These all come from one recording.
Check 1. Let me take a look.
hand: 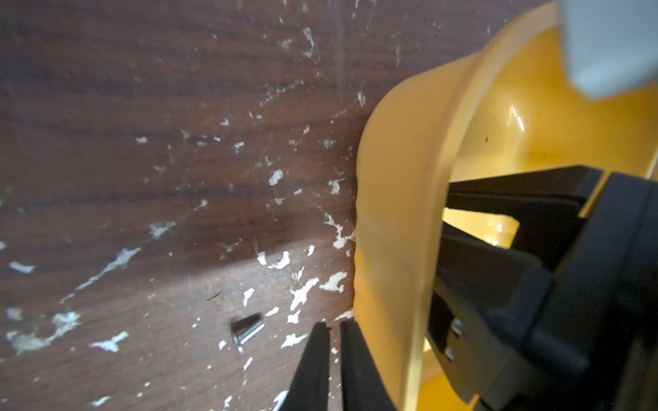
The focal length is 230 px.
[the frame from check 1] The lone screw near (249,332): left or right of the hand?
left
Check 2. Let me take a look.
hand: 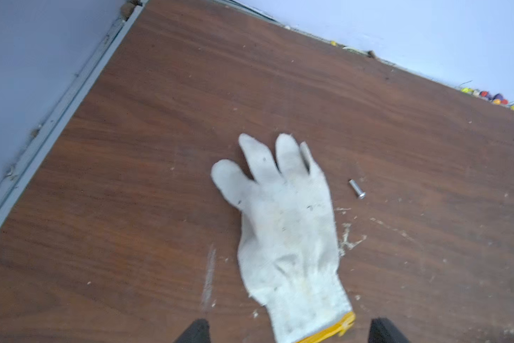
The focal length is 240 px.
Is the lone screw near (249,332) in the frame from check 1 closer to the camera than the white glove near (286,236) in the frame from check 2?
Yes.
